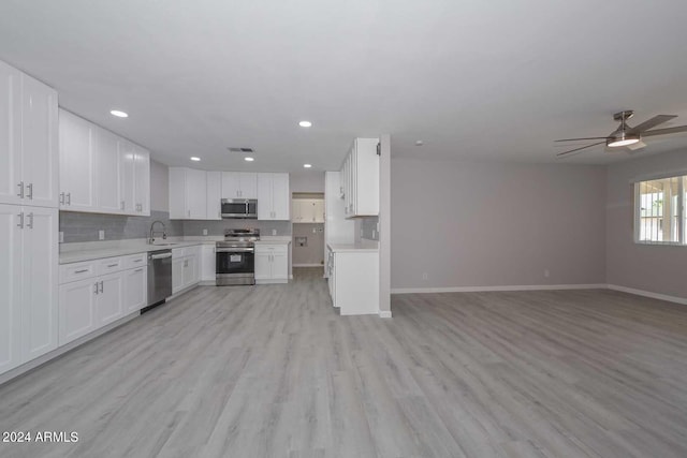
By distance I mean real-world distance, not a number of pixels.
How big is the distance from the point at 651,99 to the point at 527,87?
1443 millimetres

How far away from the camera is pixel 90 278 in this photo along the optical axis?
3.04 metres

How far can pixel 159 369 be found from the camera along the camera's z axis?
2502mm

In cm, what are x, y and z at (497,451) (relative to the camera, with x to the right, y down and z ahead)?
(84, 121, 159)

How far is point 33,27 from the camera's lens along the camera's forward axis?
6.03 feet

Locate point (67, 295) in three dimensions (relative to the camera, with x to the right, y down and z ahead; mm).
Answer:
(-2608, 628, 2752)

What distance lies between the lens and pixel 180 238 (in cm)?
641

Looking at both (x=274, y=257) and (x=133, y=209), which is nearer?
(x=133, y=209)

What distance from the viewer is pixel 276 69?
2311 millimetres

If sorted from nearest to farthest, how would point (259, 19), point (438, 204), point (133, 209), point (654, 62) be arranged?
1. point (259, 19)
2. point (654, 62)
3. point (133, 209)
4. point (438, 204)

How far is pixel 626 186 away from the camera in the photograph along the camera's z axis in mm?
5613

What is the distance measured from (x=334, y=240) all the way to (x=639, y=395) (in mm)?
5276

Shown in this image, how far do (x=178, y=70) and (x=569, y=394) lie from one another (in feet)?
12.7

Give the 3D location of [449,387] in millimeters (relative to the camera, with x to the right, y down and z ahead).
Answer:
(809, 1215, 2230)

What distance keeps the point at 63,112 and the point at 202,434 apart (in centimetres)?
354

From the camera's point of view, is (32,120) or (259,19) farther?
(32,120)

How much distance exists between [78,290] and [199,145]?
8.14 feet

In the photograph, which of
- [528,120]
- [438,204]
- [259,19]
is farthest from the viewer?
[438,204]

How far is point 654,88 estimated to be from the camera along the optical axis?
8.80 feet

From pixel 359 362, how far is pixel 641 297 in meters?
5.69

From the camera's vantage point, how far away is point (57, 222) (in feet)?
8.80

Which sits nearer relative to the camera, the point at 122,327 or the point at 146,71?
the point at 146,71

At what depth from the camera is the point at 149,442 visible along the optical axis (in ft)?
5.41
